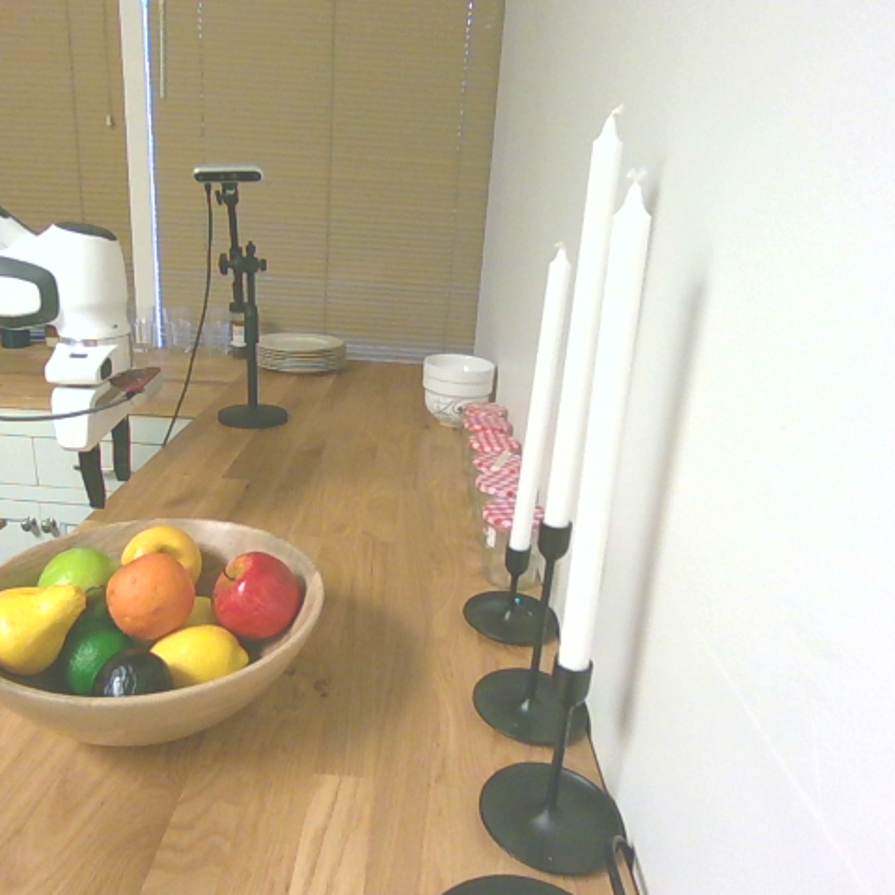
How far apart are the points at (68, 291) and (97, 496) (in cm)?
26.1
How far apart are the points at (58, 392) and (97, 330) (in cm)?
8.7
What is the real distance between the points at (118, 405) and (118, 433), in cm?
6.1
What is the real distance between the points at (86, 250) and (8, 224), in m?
0.182
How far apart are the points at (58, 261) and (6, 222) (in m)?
0.163
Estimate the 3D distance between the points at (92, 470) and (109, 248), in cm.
27.4
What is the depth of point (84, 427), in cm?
85.9
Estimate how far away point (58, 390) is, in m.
0.857
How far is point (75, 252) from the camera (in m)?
0.844
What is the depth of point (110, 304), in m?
0.878
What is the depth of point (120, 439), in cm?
101.2
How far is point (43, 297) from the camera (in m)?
0.851
